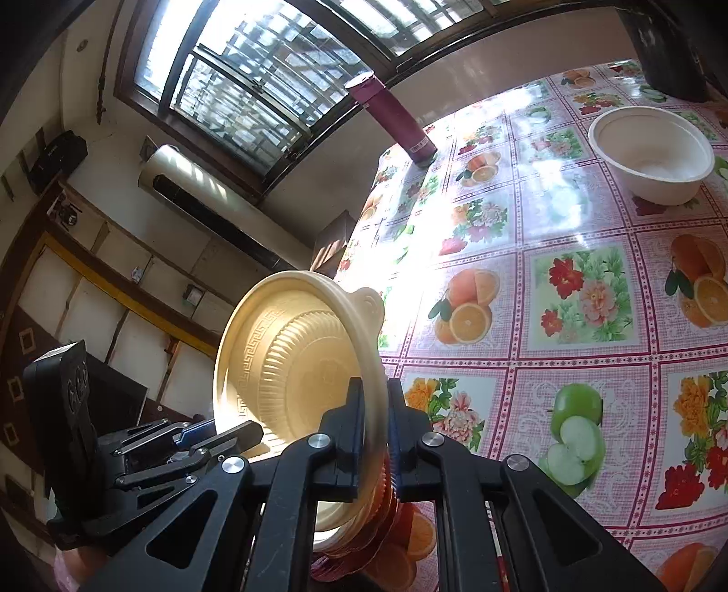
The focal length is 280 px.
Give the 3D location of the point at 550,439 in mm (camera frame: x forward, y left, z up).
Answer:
(153, -126, -89)

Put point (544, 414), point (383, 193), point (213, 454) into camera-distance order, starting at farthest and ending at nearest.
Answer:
point (383, 193), point (544, 414), point (213, 454)

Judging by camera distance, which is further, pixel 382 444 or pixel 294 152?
pixel 294 152

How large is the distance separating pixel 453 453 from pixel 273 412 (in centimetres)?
15.4

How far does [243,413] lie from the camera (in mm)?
182

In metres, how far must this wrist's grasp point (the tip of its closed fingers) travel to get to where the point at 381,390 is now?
0.03

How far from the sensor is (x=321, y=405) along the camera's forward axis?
174mm

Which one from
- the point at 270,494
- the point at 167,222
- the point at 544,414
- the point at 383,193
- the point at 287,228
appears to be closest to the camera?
the point at 270,494

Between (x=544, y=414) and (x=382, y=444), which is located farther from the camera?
(x=544, y=414)

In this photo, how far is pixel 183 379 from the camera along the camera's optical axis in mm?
1647

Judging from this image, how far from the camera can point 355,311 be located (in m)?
0.12

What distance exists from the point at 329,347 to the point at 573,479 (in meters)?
0.19

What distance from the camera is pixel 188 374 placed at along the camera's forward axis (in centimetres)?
168.1

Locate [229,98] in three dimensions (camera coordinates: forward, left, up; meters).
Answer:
(1.207, 0.898, 1.363)

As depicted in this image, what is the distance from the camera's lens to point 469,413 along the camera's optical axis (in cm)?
21.1

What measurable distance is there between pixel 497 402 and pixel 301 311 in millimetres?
164

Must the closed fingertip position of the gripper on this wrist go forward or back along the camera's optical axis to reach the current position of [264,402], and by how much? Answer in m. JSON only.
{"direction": "forward", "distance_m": 0.059}

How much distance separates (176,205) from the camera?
1.42 m

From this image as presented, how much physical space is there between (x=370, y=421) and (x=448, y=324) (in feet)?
0.64

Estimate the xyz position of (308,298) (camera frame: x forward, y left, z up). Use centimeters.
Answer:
(16.4, 3.7, 0.9)

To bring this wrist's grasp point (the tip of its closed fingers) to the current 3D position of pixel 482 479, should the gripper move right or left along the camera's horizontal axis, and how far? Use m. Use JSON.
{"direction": "right", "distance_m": 0.029}

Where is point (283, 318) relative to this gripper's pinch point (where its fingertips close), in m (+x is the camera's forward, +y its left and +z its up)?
(0.051, 0.060, 0.033)

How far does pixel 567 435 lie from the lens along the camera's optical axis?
0.14 metres

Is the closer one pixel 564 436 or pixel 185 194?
pixel 564 436

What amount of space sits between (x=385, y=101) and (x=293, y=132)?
1351 millimetres

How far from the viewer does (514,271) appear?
0.809 feet

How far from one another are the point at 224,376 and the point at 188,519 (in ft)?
0.50
